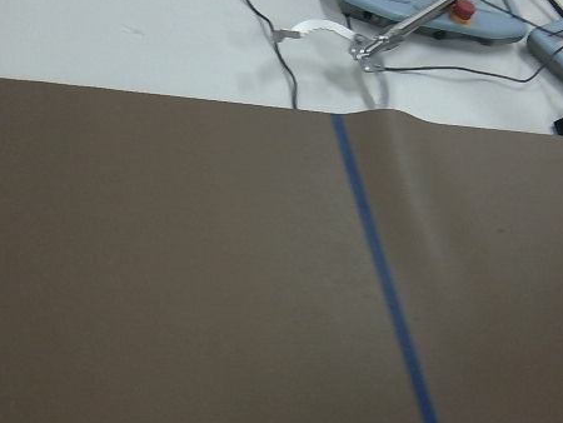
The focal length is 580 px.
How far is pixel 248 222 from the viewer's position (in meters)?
0.407

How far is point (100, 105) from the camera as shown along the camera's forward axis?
1.406 ft

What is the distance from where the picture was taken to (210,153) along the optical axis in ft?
1.421

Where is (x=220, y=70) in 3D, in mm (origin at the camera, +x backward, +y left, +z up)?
(-641, 66, 154)

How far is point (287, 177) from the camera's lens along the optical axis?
442 millimetres

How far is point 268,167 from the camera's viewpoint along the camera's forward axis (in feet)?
1.450

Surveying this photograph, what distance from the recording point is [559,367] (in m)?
0.412

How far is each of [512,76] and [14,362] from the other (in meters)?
0.725

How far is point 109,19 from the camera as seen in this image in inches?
25.01

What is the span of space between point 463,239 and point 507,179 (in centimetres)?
9.5

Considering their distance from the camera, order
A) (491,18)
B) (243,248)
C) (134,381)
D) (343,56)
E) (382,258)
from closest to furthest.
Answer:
(134,381) < (243,248) < (382,258) < (343,56) < (491,18)

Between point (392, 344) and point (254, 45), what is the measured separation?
422 mm

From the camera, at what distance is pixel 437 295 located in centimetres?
41.7

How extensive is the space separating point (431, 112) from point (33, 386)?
1.806ft

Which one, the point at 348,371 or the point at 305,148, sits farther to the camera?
the point at 305,148

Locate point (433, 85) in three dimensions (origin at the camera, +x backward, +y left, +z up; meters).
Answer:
(-0.739, -0.193, 0.160)

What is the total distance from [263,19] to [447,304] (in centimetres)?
44.8

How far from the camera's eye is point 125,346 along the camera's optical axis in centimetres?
33.3

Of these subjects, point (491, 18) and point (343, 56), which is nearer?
point (343, 56)

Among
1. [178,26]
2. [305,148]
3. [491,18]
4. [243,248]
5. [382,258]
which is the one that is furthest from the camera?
[491,18]

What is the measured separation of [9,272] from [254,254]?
150 millimetres

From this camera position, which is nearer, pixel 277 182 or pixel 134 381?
pixel 134 381

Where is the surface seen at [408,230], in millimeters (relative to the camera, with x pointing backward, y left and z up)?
(-445, -97, -15)
